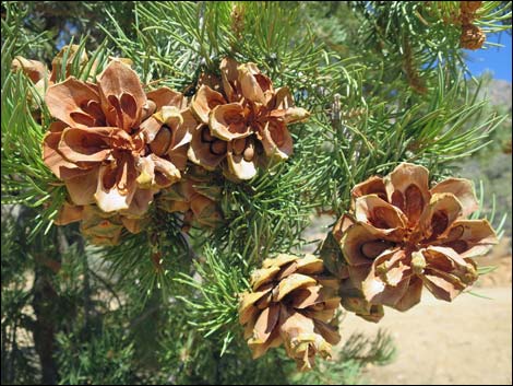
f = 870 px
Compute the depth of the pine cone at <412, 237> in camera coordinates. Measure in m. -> 0.385m.
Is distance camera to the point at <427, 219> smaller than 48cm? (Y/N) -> Y.
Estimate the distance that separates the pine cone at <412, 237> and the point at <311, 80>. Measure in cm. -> 8.6cm.
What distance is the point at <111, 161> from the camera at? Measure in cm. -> 38.0cm.
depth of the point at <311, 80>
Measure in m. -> 0.405m.
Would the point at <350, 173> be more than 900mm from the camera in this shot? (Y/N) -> N.
